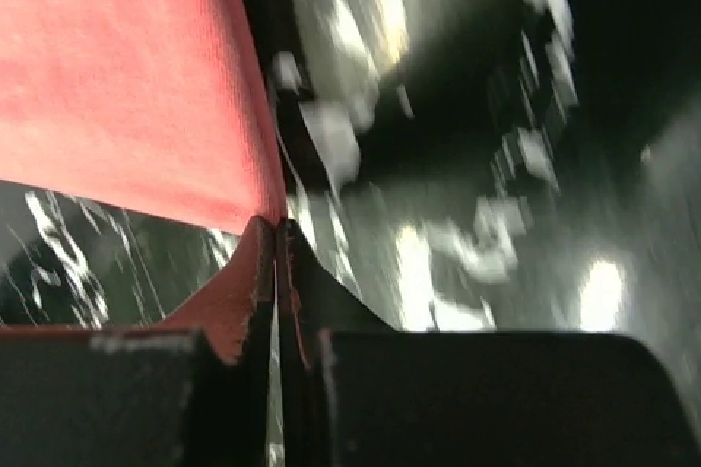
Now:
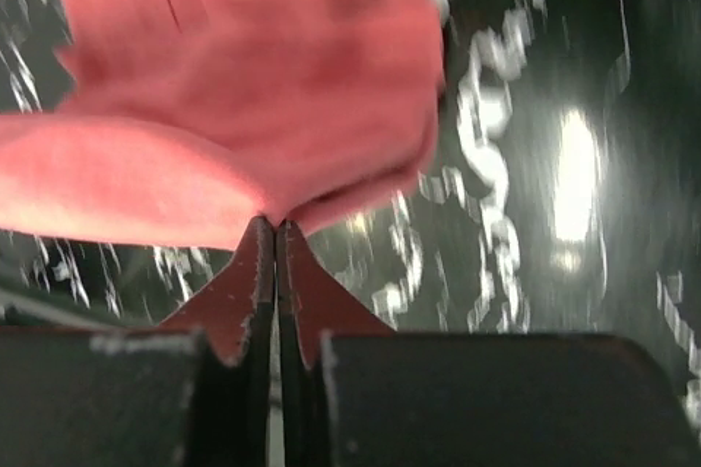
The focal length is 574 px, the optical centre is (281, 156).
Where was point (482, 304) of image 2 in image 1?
out of view
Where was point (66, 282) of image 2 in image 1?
hidden
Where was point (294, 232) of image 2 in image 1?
on the gripper
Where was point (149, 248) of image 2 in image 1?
hidden
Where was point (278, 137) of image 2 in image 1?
hidden
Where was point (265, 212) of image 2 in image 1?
moved
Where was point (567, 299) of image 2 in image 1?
out of view
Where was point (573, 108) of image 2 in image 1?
hidden
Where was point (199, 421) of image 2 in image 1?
on the gripper
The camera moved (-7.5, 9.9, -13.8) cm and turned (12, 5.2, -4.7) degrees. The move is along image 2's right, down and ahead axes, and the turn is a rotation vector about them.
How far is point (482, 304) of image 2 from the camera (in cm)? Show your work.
In image 1: out of view, so can't triangulate
Depth by eye ~ 31.7 cm
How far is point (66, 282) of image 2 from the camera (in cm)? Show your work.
In image 1: hidden, so can't triangulate
Depth by eye ~ 49.4 cm
